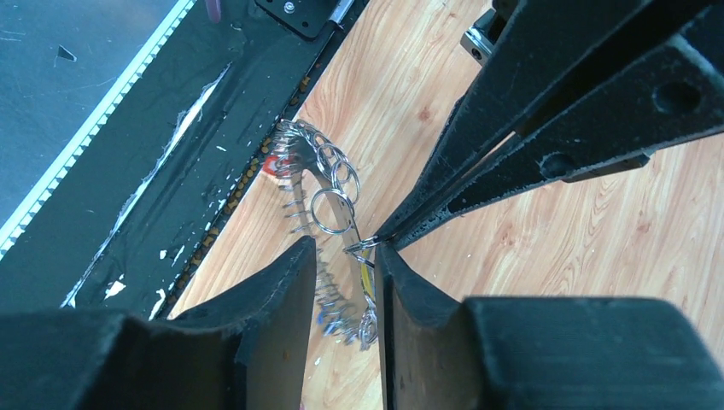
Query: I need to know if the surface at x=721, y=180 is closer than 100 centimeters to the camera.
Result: Yes
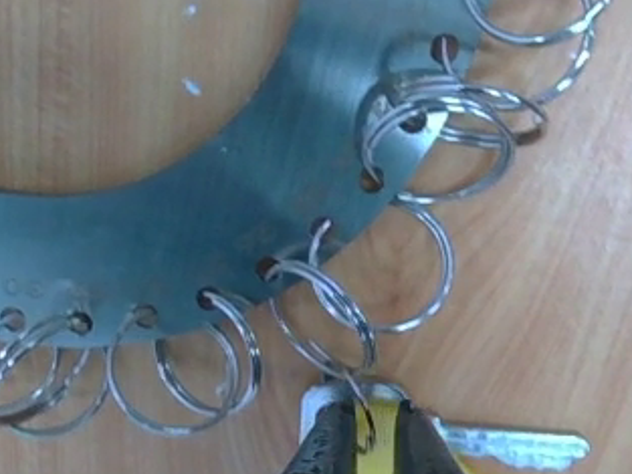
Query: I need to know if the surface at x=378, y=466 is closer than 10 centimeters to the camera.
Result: No
